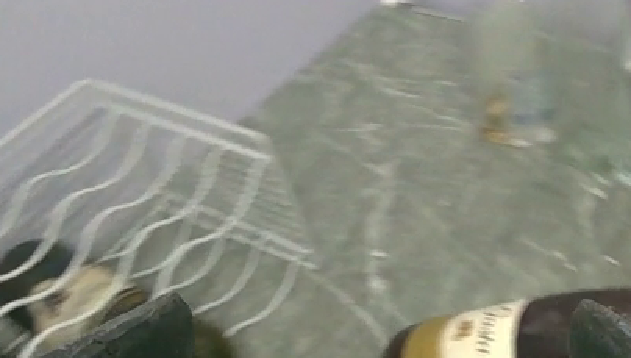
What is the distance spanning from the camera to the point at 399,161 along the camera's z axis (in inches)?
25.47

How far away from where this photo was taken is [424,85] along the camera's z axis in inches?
28.57

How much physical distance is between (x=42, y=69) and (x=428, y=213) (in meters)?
0.34

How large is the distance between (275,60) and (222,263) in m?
0.28

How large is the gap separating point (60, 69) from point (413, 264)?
0.34 metres

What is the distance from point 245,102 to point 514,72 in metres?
0.31

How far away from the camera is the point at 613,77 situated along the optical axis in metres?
0.50

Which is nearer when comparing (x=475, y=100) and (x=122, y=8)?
(x=122, y=8)

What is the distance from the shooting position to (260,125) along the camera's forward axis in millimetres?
746

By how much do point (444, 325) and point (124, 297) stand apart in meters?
0.23

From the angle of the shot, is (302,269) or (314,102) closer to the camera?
(302,269)

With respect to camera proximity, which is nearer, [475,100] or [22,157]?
[22,157]

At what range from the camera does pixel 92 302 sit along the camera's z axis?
1.599ft

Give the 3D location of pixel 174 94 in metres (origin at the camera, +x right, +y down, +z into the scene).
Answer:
(-0.135, -0.081, 0.693)

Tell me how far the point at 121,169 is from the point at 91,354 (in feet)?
1.70

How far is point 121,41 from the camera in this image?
63.8cm

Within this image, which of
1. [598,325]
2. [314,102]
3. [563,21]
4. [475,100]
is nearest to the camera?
[598,325]

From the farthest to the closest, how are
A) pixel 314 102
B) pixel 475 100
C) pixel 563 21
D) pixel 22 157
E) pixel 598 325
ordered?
pixel 314 102 > pixel 475 100 > pixel 22 157 > pixel 563 21 > pixel 598 325

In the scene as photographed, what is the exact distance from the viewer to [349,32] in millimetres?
845

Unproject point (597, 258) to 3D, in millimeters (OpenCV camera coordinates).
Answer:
(221, 62, 502)

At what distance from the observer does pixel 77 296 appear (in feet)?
1.62

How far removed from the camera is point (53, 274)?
0.52 metres

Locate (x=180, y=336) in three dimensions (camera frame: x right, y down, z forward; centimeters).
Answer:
(-2.8, 3.3, 14.4)
